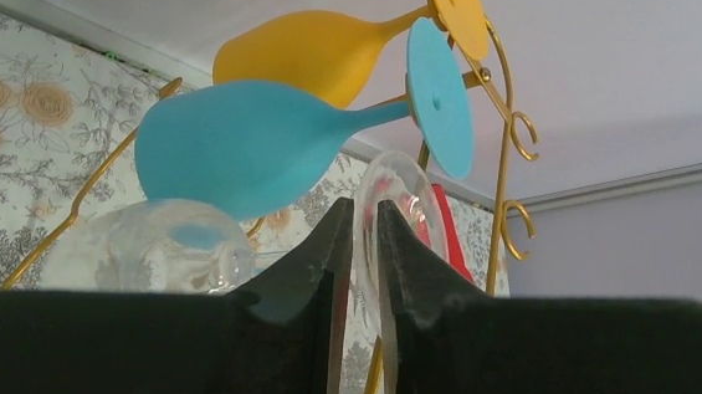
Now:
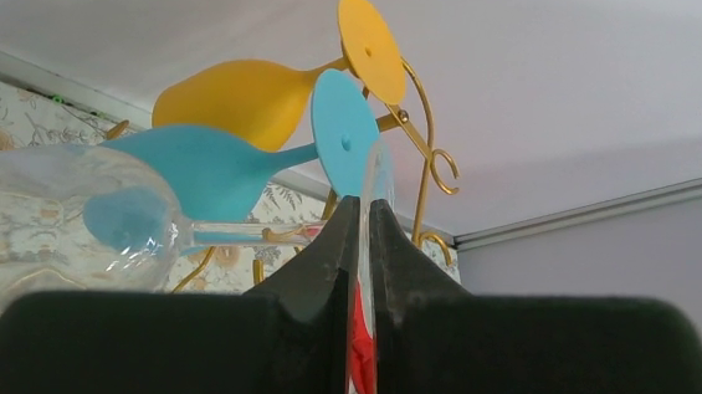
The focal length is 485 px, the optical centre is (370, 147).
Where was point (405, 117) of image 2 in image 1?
[487, 75]
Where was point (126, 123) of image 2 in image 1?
[179, 81]
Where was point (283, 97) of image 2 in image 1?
[355, 52]
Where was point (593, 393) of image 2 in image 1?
on the gripper
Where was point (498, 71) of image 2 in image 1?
[571, 29]
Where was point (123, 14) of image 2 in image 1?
out of view
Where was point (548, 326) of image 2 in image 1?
on the gripper
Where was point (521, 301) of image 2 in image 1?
on the gripper
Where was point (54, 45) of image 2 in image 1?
out of view
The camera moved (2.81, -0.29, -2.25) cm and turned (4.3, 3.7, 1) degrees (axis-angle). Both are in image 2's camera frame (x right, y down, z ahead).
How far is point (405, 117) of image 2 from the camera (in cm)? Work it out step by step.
Match in image 1: (487, 75)
Lens distortion: small
Corrected for the turn = (487, 75) rotated by (-4.3, -3.7, -1) degrees = (453, 111)
Shift in x = 453 - 405 = 48 px
Pixels from centre = 453 - 370 = 83 px
Depth = (focal length · move right - pixels from centre · move ahead) / shift = (485 · 2.81 - 83 · (-2.25)) / 48 = (1362.85 - (-186.75)) / 48 = 1549.6 / 48 = 32.3 cm
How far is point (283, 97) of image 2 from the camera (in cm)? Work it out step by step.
Match in image 1: (355, 52)
Lens distortion: small
Corrected for the turn = (355, 52) rotated by (-4.3, -3.7, -1) degrees = (323, 90)
Shift in x = 323 - 283 = 40 px
Pixels from centre = 323 - 370 = -47 px
Depth = (focal length · move right - pixels from centre · move ahead) / shift = (485 · 2.81 - (-47) · (-2.25)) / 40 = (1362.85 - 105.75) / 40 = 1257.1 / 40 = 31.4 cm
